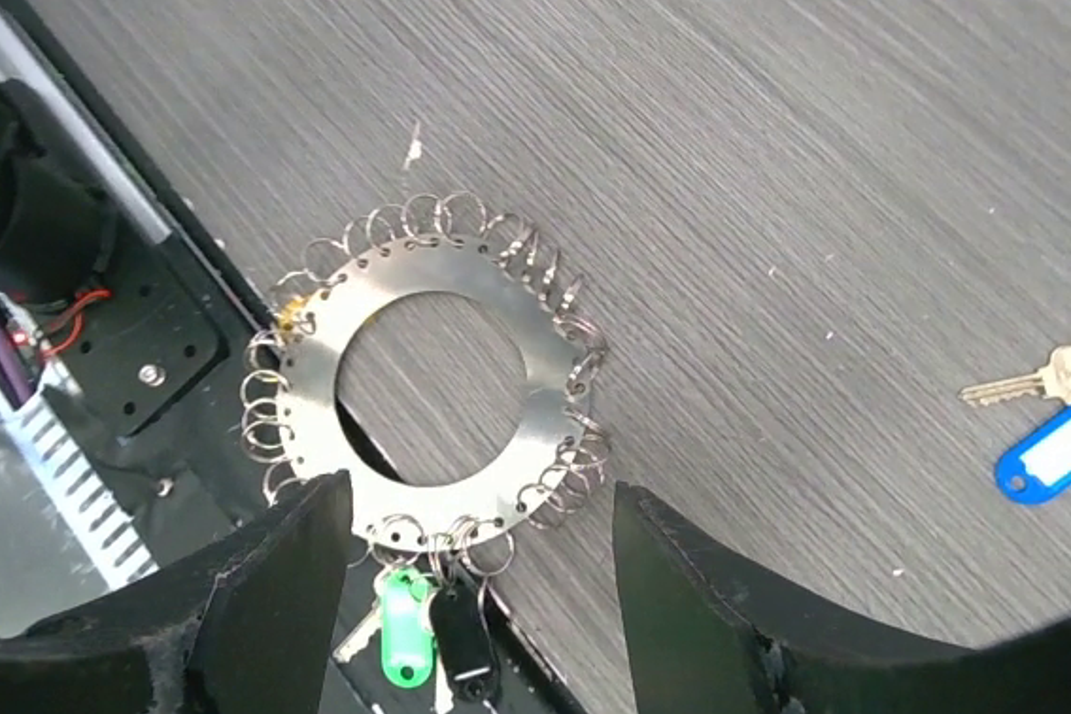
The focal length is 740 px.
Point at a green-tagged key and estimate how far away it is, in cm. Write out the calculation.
Location: (407, 641)
Edge pixels: (405, 569), (409, 688)
Size in pixels = sqrt((409 - 405)^2 + (688 - 569)^2) = 119 px
True size: about 4.9 cm
Depth = focal length * true size / size in pixels = 740 * 4.9 / 119 = 30.5 cm
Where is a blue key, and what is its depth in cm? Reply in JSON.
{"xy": [1053, 456], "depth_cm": 26.9}
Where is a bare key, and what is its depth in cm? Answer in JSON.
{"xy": [1062, 367], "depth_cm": 27.4}
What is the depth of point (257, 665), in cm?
9.2
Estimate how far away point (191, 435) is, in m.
0.342
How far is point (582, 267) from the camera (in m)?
0.317
